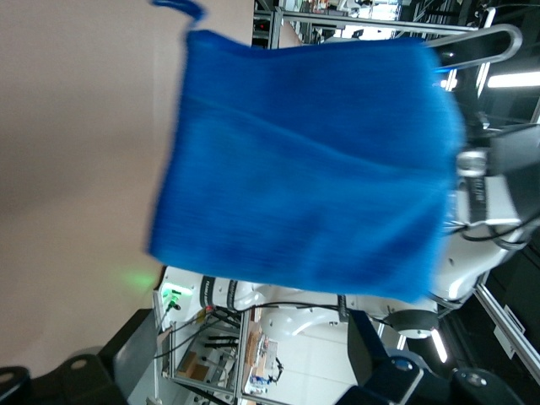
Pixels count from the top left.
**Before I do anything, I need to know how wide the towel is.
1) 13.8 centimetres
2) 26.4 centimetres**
1)

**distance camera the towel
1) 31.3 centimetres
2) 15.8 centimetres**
2)

